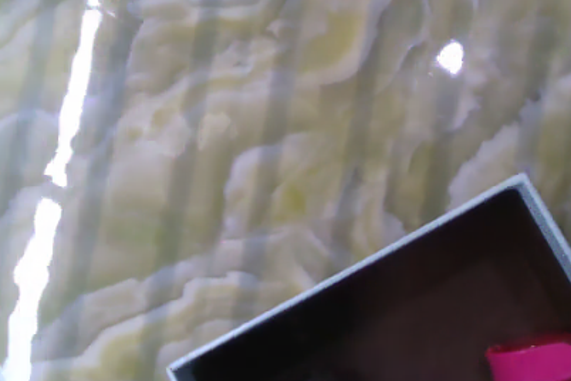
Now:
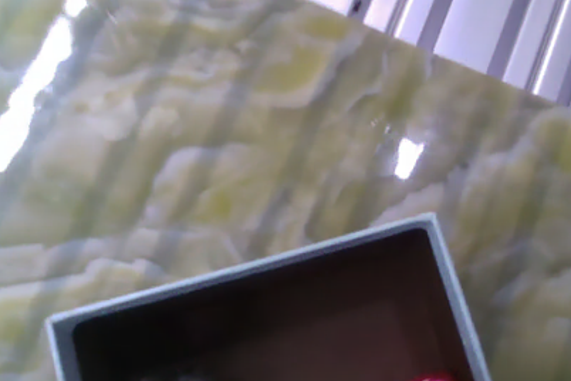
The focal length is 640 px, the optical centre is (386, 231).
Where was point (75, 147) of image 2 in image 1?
[139, 174]
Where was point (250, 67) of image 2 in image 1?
[288, 49]
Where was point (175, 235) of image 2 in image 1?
[259, 240]
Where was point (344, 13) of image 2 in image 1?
out of view
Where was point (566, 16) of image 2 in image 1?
out of view
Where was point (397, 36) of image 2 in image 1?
out of view
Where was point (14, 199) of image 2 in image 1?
[96, 240]
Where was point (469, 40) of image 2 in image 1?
out of view
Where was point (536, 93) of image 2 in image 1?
out of view
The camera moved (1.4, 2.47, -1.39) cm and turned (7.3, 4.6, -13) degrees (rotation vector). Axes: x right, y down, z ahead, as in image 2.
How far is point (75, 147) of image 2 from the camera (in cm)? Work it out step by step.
Same point in image 1: (139, 174)
Lens distortion: small
Without the rotation = (139, 174) rotated by (-7.3, -4.6, 13) degrees = (91, 193)
Parallax in y = 193 - 147 = 46 px
Pixels from centre = 193 - 231 = -38 px
Depth = (focal length * move down - pixels from centre * move ahead) / parallax = (640 * 2.47 - (-38) * (-1.39)) / 46 = (1580.8 - 52.82) / 46 = 1527.98 / 46 = 33.2 cm
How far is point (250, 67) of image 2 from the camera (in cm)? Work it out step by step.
Same point in image 1: (288, 49)
Lens distortion: small
Without the rotation = (288, 49) rotated by (-7.3, -4.6, 13) degrees = (273, 109)
Parallax in y = 109 - 67 = 42 px
Pixels from centre = 109 - 231 = -122 px
Depth = (focal length * move down - pixels from centre * move ahead) / parallax = (640 * 2.47 - (-122) * (-1.39)) / 42 = (1580.8 - 169.58) / 42 = 1411.22 / 42 = 33.6 cm
